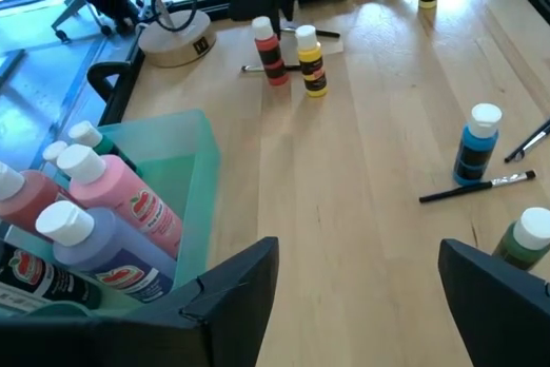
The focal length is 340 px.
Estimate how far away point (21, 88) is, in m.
2.263
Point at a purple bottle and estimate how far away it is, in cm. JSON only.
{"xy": [102, 248], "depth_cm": 25.6}
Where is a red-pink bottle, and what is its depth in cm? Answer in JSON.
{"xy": [22, 191], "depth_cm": 29.4}
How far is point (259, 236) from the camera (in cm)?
39.9
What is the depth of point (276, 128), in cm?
49.5
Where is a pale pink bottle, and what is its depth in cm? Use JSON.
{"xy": [106, 186], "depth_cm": 28.9}
